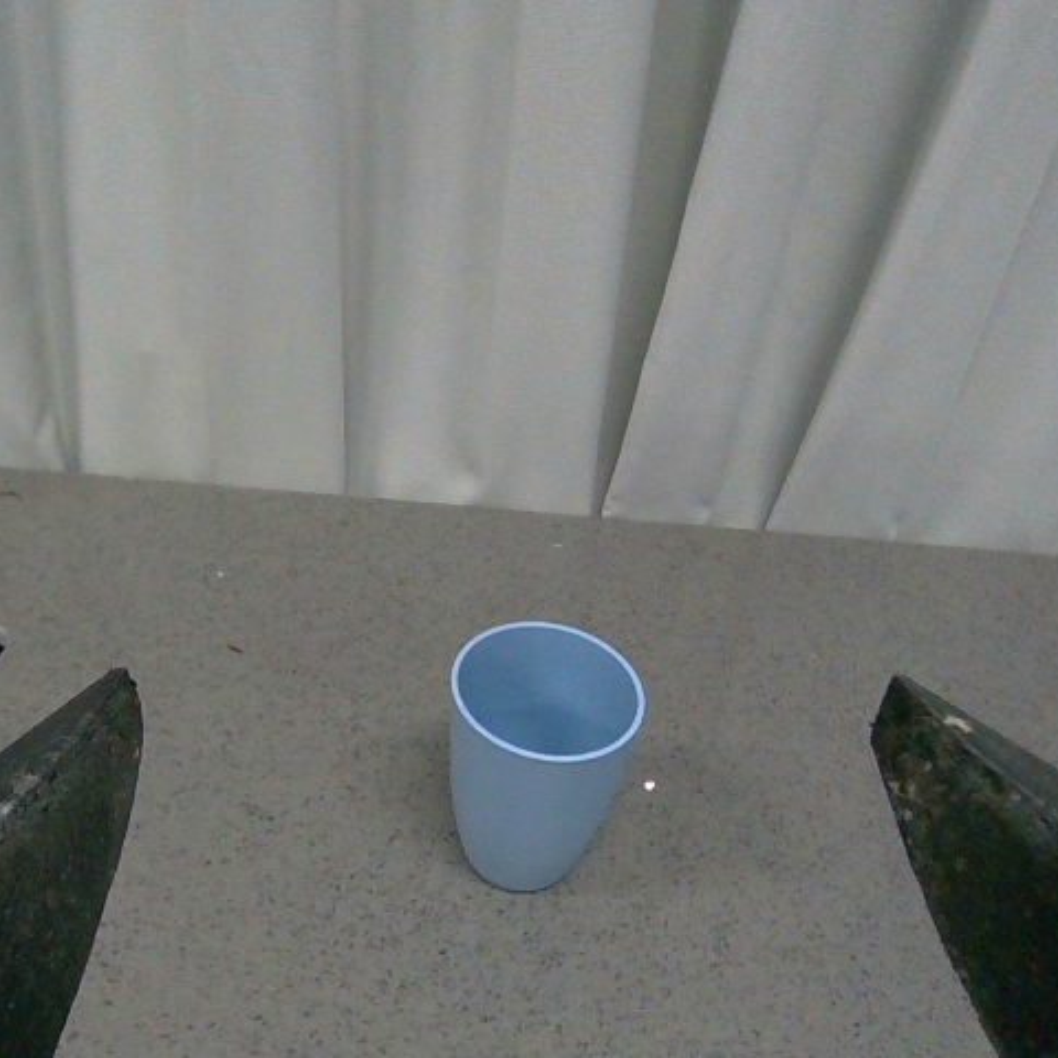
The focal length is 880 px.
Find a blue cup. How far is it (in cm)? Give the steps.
Position in the image: (549, 704)
Edges: (547, 624), (547, 884)
Size in the image = 884 - 624 = 260 px
True size ≈ 11.4 cm
Depth = focal length · true size / size in the image = 880 · 11.4 / 260 = 38.6 cm
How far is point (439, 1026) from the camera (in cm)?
34.7
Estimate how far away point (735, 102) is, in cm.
49.0
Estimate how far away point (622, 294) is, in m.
0.578
